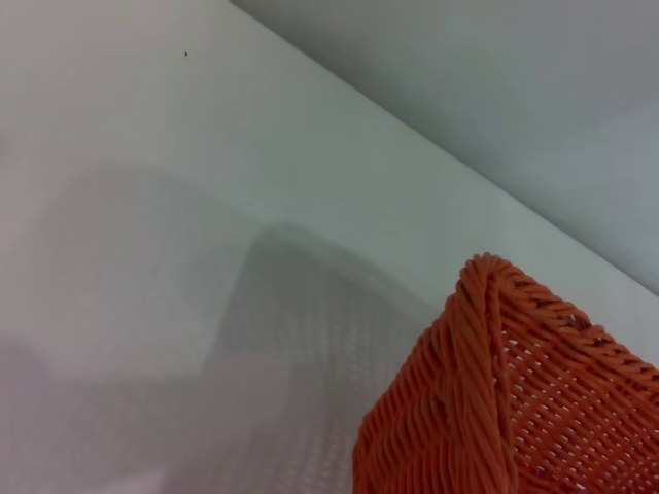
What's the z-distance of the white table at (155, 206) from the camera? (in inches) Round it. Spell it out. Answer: eleven inches
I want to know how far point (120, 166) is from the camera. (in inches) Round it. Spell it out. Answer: eleven inches
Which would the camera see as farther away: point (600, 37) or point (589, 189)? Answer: point (589, 189)
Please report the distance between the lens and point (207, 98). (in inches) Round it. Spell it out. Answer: thirteen inches
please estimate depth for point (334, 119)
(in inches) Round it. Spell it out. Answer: fifteen inches
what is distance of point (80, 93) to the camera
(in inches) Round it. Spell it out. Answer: eleven inches
